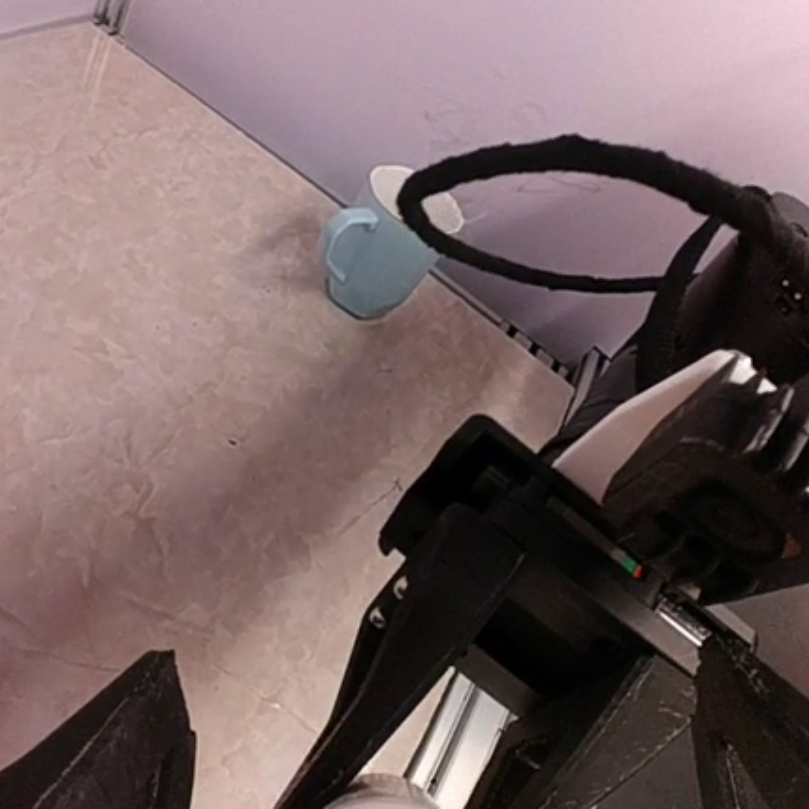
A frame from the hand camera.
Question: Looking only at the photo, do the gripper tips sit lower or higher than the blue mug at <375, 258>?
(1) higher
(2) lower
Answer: 2

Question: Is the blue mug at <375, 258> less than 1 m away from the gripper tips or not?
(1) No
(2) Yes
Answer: 2

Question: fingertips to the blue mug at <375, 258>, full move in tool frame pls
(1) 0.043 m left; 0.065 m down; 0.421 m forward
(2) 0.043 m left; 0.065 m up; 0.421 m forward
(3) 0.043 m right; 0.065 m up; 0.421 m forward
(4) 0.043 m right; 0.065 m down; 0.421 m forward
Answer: 1

